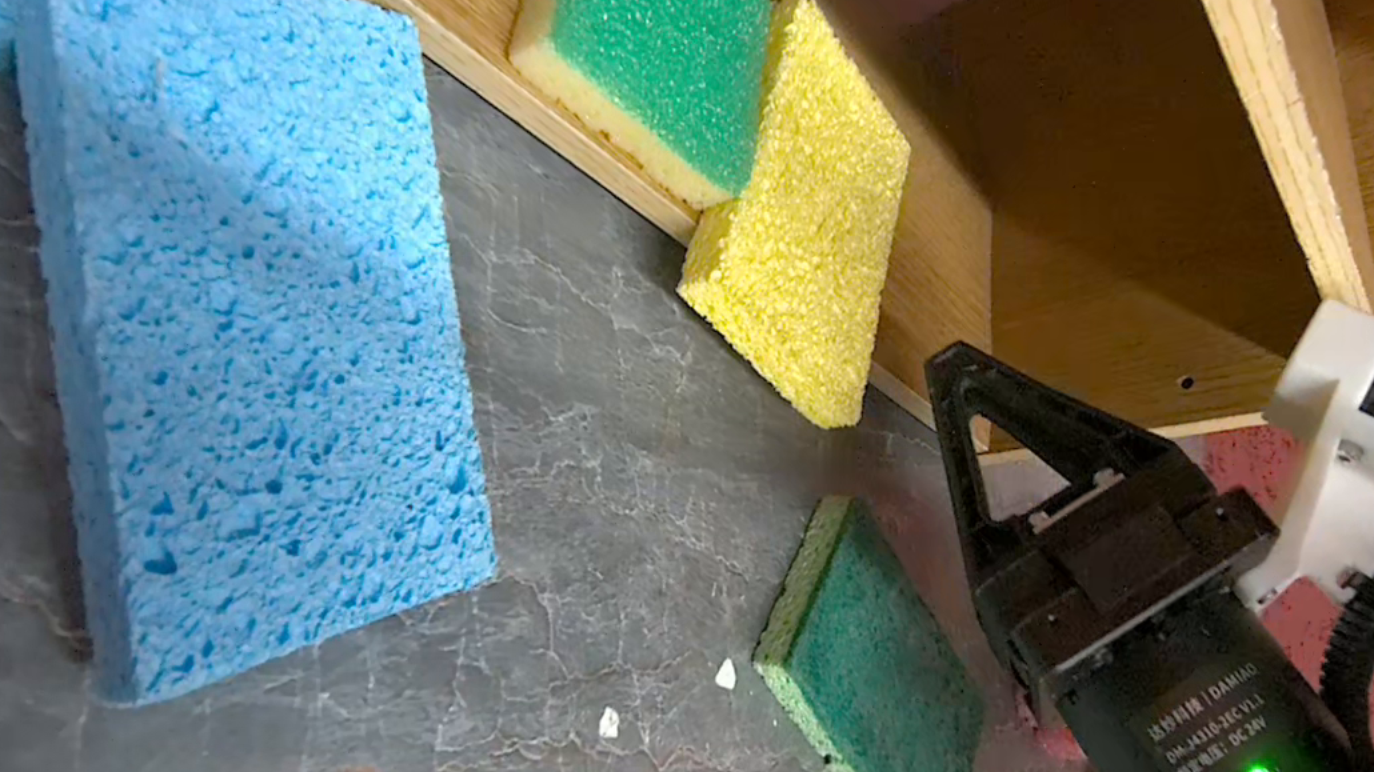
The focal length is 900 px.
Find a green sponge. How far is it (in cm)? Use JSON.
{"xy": [863, 671], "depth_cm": 30.4}
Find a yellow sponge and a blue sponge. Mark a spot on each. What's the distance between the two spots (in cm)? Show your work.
Yellow sponge: pixel (783, 276), depth ≈ 27.6 cm
Blue sponge: pixel (276, 471), depth ≈ 16.5 cm
Gap across the image ≈ 10.6 cm
Depth gap = 27.6 - 16.5 = 11.1 cm
Total distance = √(gap across the image² + depth gap²) = √(10.6² + 11.1²) = 15.3 cm
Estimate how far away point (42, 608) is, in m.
0.150
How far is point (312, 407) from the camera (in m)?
0.173
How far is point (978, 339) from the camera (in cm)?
41.6
